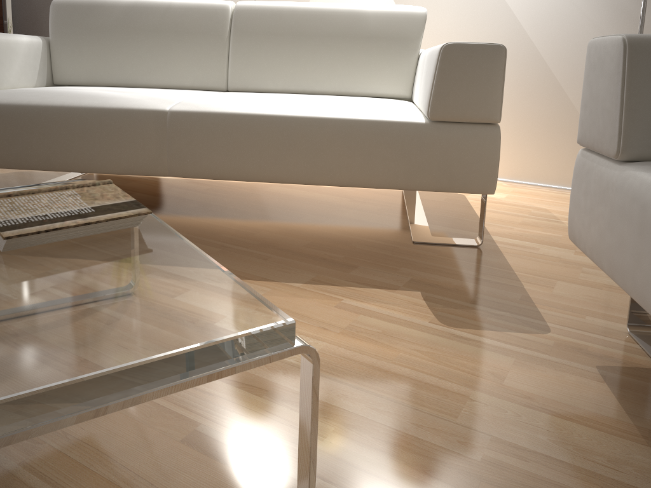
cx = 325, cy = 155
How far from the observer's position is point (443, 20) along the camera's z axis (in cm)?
263

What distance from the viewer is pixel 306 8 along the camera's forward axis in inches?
82.0

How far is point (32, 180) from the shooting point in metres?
2.28

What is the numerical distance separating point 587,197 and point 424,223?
866 mm

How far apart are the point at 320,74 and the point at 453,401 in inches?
54.2

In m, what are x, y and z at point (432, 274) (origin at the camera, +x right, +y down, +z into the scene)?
(0.27, 0.30, 1.40)

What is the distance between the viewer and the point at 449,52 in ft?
4.60

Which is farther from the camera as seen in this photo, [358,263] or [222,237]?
[222,237]

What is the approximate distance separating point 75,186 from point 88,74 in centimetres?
137

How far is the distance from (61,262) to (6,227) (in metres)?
0.09

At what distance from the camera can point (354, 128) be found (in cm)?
146

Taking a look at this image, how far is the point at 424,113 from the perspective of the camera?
1478mm

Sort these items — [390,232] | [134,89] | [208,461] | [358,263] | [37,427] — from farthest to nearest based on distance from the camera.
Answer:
[134,89] > [390,232] > [358,263] > [208,461] > [37,427]

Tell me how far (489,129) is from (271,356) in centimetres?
102

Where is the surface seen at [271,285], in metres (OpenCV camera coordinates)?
(-0.12, 0.30, 1.29)

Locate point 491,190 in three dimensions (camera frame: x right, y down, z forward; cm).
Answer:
(43, 9, 145)

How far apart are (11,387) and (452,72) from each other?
46.7 inches

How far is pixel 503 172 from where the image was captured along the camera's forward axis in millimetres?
2575

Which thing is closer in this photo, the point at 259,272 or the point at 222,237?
the point at 259,272

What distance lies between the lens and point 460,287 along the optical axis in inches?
52.0

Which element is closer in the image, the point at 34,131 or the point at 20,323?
the point at 20,323

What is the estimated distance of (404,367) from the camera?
962 millimetres

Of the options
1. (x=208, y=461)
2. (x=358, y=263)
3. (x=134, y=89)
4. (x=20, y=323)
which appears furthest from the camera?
(x=134, y=89)
